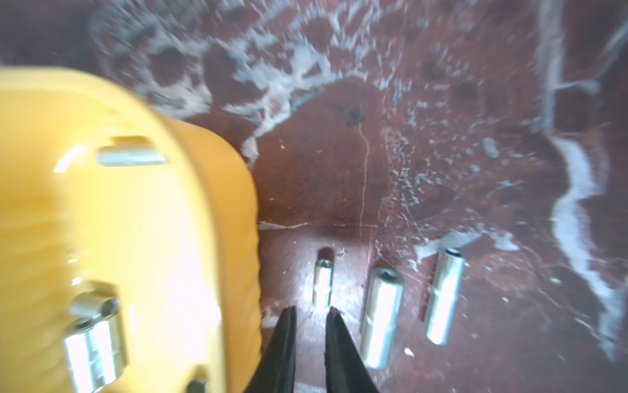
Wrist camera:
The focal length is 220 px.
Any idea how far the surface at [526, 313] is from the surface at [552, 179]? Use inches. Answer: 2.7 inches
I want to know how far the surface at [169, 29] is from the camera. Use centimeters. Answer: 12.4 centimeters
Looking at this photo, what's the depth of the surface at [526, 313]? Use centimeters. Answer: 11.9 centimeters
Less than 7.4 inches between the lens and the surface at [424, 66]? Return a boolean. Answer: true
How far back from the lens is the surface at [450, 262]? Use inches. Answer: 4.4 inches
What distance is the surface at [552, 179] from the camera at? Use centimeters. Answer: 10.7 centimeters
